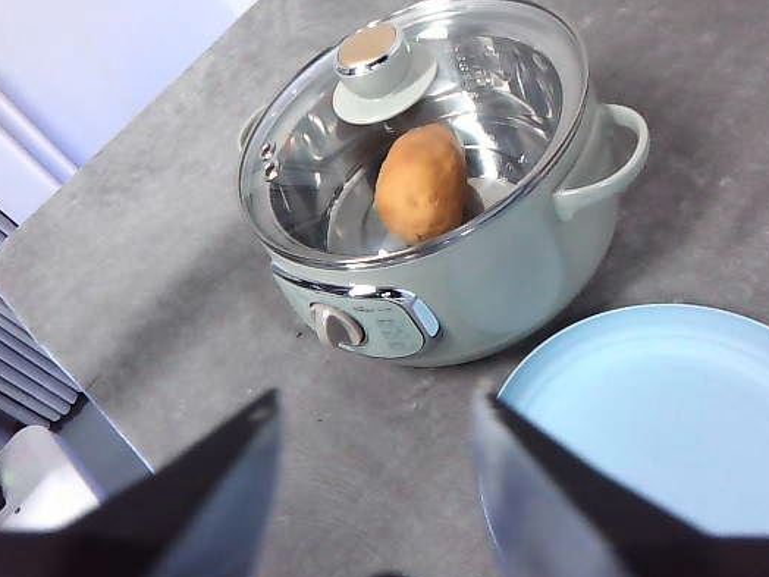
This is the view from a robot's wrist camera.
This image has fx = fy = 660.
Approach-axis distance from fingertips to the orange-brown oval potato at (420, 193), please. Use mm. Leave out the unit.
313
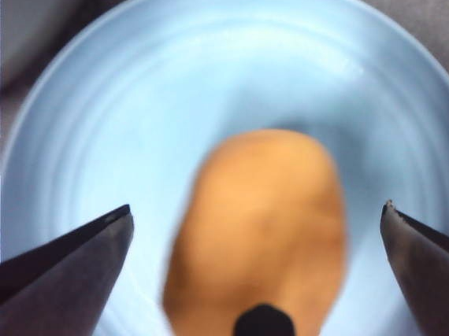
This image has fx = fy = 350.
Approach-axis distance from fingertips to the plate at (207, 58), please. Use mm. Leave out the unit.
55
